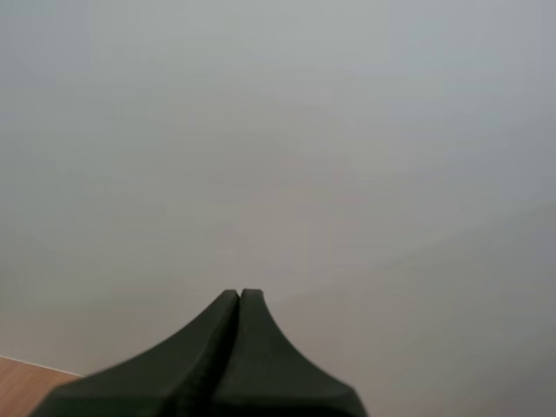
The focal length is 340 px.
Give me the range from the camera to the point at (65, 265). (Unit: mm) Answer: approx. 497 millimeters
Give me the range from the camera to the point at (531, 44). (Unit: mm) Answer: approx. 293 millimeters
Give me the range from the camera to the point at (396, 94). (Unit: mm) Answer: approx. 328 millimeters
